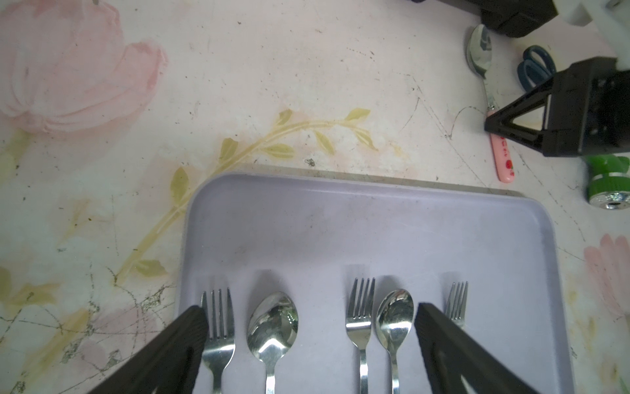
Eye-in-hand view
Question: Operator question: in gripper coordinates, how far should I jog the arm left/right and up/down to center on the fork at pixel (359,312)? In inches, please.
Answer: Shift 1.7 in right and 3.4 in down.

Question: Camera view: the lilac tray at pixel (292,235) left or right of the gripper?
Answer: I'm going with left.

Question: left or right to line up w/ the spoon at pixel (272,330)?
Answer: Easy: left.

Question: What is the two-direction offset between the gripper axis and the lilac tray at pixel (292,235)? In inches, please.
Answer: Go 0.7 in left and 1.1 in down.

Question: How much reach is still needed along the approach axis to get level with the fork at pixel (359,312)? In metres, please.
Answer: That'd be 0.066 m.

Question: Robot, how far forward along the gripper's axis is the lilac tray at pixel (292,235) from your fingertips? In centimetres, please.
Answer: 9.2 cm or so.

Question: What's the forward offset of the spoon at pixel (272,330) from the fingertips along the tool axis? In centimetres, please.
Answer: 3.8 cm in the pointing direction.

